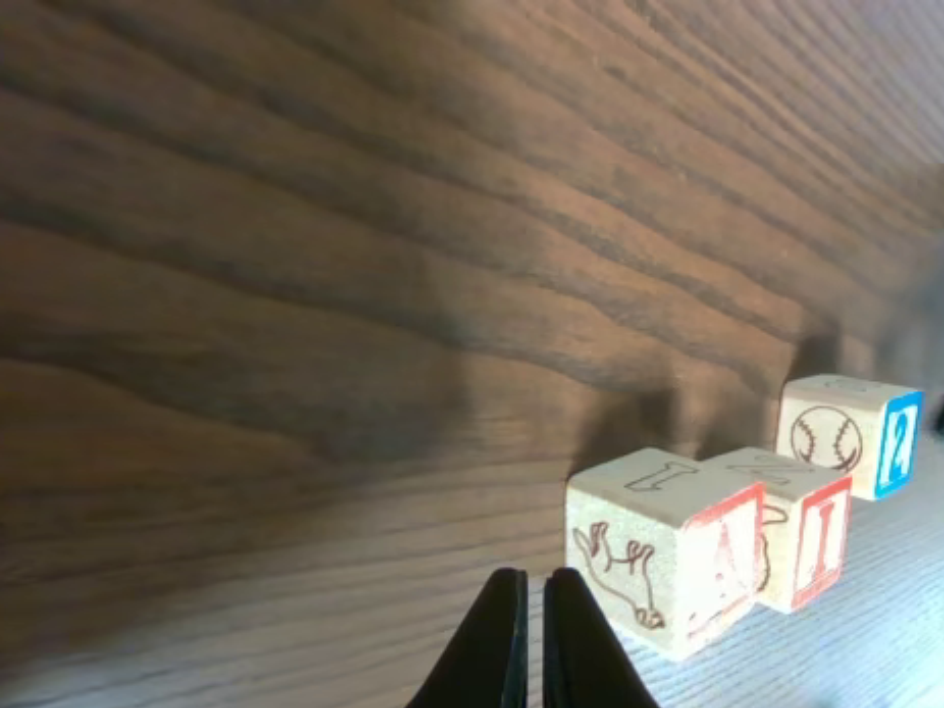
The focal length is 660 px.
Q1. If the image were spun a whole turn in its own plane, would the butterfly block near (663,511) lie to the right or left of the butterfly cube near (808,490)?
A: left B: right
A1. A

Q2. Suppose the butterfly cube near (808,490) and a cup placed at the exact middle of the image trade positions. Which way does the butterfly cube near (808,490) travel, right or left?
A: left B: right
A2. A

